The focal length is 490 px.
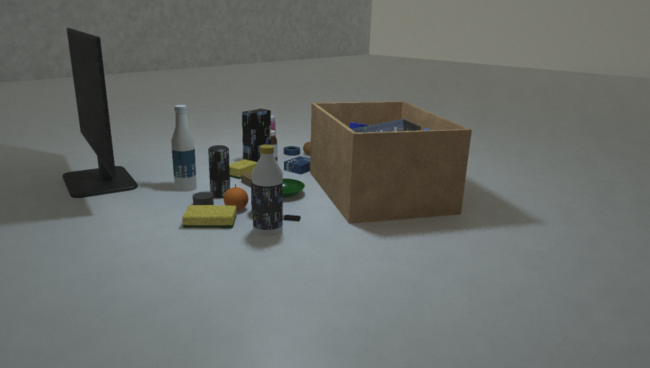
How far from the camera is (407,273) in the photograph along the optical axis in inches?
37.43

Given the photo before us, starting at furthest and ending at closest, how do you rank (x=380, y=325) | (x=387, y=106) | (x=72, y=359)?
(x=387, y=106)
(x=380, y=325)
(x=72, y=359)

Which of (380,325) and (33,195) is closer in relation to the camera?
(380,325)

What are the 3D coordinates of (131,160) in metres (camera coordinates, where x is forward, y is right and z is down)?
(1.598, -0.634, -0.076)

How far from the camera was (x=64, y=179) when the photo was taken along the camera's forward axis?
138.3cm

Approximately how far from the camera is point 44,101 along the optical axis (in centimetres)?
253.4

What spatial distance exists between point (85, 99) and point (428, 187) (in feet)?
3.124

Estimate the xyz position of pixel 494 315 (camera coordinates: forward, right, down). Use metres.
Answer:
(0.824, 0.287, 0.222)

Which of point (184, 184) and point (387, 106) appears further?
point (387, 106)

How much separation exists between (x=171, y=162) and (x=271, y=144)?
1.082 feet

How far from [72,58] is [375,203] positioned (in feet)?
3.259

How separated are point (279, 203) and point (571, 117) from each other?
2061 millimetres

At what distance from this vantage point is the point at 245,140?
1.531 metres

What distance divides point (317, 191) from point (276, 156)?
31.9 centimetres

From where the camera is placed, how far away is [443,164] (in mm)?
1183

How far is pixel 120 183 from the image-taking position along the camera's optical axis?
136.2cm

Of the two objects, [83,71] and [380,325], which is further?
[83,71]

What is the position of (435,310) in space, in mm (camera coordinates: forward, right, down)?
(832, 188, 216)

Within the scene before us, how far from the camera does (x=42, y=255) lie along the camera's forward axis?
978 mm

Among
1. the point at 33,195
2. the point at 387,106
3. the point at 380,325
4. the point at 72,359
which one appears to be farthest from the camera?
the point at 387,106

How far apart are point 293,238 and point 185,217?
0.825ft

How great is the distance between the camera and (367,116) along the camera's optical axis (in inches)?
59.45

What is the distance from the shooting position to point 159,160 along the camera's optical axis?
1.616m
